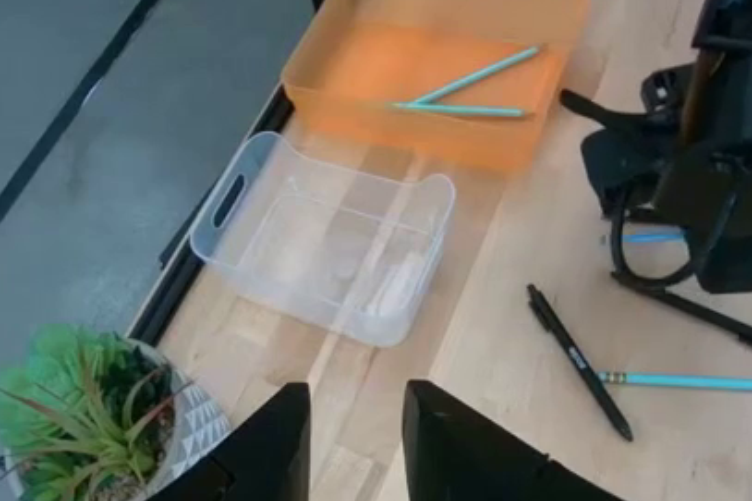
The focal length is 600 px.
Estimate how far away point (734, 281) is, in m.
0.362
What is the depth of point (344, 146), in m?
0.618
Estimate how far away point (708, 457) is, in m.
0.430
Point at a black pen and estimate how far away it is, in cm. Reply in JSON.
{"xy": [540, 307], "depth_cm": 49.7}
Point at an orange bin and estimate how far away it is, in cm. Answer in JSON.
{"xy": [412, 26], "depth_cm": 67.4}
